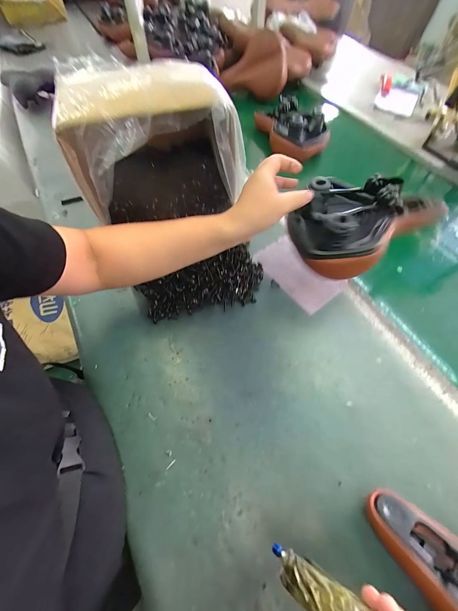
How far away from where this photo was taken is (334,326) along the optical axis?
17.87 inches

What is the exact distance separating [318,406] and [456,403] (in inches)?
8.77

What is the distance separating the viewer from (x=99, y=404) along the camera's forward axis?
38.3cm

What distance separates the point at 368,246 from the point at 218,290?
10.34 inches

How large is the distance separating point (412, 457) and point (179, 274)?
0.49 meters

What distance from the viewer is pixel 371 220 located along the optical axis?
0.40 m

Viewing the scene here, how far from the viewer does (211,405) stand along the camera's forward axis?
0.40 metres

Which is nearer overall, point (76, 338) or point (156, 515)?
point (156, 515)

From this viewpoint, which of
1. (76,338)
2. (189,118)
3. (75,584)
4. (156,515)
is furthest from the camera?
(76,338)

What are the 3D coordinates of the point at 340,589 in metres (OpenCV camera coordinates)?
(0.094, 0.240, 0.208)

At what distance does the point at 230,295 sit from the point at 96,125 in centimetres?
31.9

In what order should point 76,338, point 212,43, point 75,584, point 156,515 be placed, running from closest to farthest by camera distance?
point 75,584
point 156,515
point 76,338
point 212,43

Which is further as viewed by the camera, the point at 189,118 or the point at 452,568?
the point at 189,118

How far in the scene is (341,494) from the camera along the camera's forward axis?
337 millimetres

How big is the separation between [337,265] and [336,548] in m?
0.37

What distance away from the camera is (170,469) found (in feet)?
1.15

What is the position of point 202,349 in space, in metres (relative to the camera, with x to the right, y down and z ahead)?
(-0.047, 0.078, 0.437)

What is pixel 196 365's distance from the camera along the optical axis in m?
0.42

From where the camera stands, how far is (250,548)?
313 mm

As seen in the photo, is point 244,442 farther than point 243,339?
No

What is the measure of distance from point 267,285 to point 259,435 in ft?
0.90

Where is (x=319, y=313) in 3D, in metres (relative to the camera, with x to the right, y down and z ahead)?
(0.175, 0.015, 0.474)

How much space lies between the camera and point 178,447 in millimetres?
363
